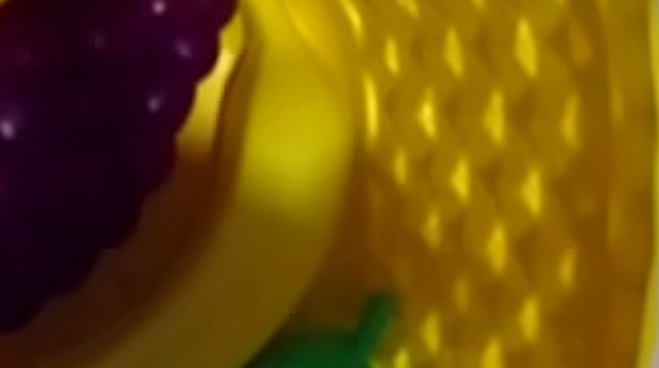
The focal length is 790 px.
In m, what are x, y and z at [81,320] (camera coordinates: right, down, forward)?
(-0.059, 0.033, 0.180)

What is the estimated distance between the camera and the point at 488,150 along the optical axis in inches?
6.91

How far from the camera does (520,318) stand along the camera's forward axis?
17.4 cm

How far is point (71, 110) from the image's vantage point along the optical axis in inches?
6.00

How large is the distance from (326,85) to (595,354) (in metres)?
0.09

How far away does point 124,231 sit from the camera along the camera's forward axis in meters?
0.17

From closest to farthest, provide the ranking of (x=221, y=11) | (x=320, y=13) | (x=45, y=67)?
(x=45, y=67) < (x=221, y=11) < (x=320, y=13)

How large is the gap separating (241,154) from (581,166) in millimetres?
79

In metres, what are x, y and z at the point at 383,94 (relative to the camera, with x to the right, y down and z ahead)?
(0.014, -0.023, 0.204)

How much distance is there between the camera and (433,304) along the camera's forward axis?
19.9cm

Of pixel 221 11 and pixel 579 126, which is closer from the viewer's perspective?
pixel 579 126

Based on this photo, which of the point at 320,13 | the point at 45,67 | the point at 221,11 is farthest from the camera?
the point at 320,13

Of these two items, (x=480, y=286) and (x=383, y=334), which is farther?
(x=383, y=334)

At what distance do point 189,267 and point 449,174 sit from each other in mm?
66

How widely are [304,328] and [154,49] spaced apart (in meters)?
0.08

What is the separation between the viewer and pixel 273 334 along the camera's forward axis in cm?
18.9

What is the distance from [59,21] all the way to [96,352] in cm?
7.8

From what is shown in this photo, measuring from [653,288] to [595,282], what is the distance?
16mm

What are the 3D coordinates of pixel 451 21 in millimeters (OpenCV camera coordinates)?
(28, -37, 174)

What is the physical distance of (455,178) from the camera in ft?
0.61

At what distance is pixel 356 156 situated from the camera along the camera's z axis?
21.0cm

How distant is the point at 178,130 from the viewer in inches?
6.92

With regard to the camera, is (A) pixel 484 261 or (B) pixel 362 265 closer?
(A) pixel 484 261
